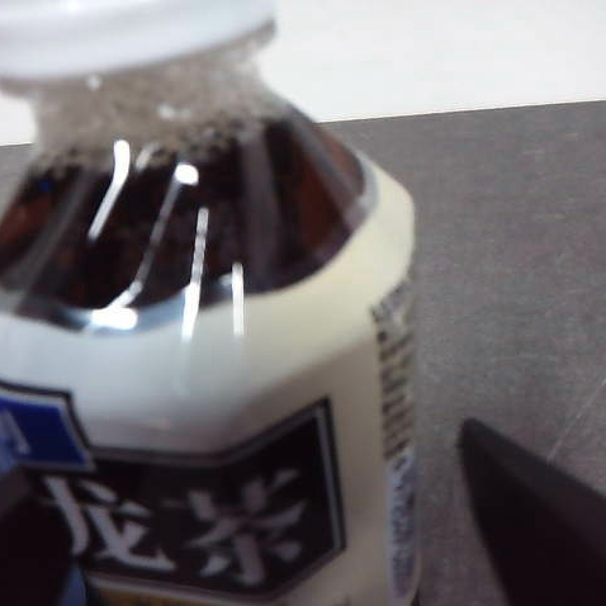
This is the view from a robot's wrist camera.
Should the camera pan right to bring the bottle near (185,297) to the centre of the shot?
no
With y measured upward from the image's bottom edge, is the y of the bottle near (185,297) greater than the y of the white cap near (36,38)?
no
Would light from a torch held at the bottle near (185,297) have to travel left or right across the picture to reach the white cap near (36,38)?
left
